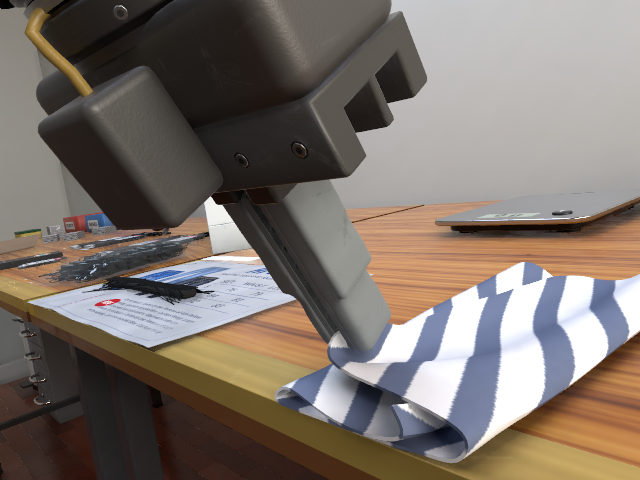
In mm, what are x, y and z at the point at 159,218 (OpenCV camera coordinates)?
(-40, -5, 128)

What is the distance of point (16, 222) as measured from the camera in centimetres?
267.8

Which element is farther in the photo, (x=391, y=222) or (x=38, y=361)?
(x=38, y=361)

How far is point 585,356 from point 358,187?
3.324 feet

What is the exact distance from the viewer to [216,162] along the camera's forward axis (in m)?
0.138

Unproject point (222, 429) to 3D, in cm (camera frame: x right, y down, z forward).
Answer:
(-34.2, 66.5, 181.0)

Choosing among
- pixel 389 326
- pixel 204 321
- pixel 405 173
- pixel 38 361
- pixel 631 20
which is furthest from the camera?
pixel 38 361

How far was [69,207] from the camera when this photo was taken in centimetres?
284.0

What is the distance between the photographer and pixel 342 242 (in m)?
0.175

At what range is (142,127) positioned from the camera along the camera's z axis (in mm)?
121

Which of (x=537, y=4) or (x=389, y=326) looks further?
(x=537, y=4)

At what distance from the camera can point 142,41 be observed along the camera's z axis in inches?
4.73

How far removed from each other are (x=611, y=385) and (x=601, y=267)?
18.7cm

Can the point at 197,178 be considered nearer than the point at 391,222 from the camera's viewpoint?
Yes

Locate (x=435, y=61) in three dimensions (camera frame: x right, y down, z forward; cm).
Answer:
(21.9, -33.9, 97.9)

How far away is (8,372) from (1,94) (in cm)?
142.2

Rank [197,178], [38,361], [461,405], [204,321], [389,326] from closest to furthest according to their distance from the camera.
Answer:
[197,178] → [461,405] → [389,326] → [204,321] → [38,361]

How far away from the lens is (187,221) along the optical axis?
60.15 inches

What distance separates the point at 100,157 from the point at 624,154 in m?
0.831

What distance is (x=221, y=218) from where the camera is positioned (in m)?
0.690

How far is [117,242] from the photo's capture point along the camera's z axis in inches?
42.57

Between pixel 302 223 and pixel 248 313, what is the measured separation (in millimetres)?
200

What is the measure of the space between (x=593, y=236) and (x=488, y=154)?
506mm
